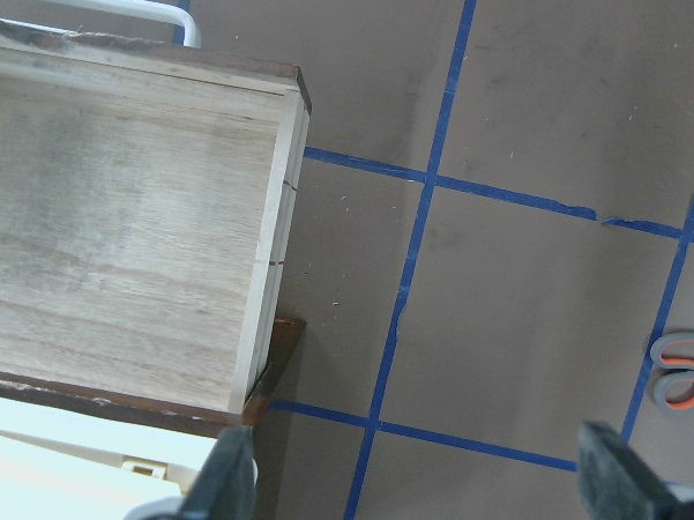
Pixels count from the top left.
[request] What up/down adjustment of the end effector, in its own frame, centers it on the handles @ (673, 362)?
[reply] 8.5 cm down
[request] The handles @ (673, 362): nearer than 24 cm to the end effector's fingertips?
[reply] no
